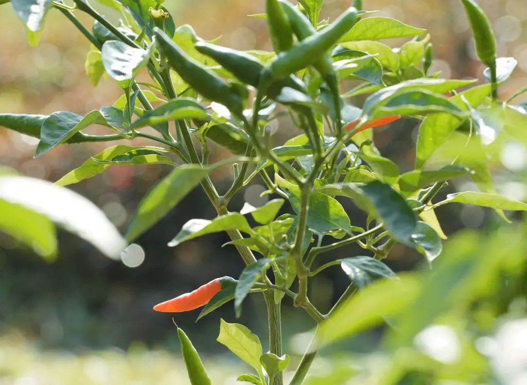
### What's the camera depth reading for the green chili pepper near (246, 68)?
Close to 34.9 centimetres.

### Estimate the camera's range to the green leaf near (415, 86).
Roughly 35.7 centimetres.

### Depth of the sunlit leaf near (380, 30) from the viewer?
It's roughly 44.7 centimetres from the lens.

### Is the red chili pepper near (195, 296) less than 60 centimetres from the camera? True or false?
True

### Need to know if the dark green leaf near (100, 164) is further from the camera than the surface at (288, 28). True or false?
True

